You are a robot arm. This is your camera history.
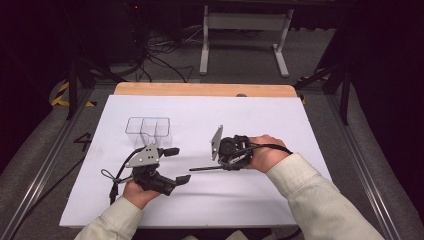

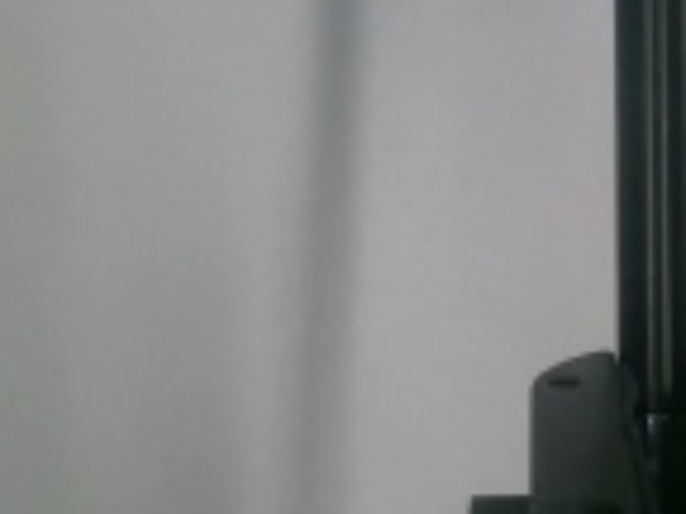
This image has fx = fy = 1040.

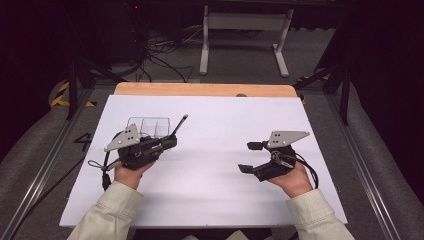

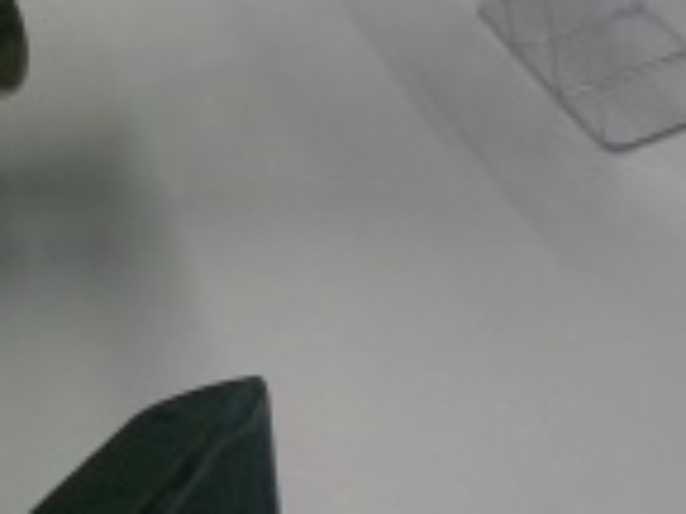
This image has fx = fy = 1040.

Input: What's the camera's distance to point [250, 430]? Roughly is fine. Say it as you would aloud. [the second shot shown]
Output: two hundred two millimetres
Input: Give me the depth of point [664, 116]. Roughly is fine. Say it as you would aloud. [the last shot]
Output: three hundred fifty-five millimetres
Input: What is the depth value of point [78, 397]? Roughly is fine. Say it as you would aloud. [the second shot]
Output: two hundred six millimetres
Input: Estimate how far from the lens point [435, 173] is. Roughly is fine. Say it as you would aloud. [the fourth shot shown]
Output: three hundred sixty-nine millimetres
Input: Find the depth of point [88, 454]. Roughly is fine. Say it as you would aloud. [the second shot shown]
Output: two hundred six millimetres
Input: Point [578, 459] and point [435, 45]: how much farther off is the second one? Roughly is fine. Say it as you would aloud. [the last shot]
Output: one hundred seventy millimetres
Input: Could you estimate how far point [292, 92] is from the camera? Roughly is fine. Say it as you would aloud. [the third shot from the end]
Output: two hundred one millimetres
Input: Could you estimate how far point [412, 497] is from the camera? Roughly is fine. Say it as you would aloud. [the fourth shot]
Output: two hundred sixty-seven millimetres
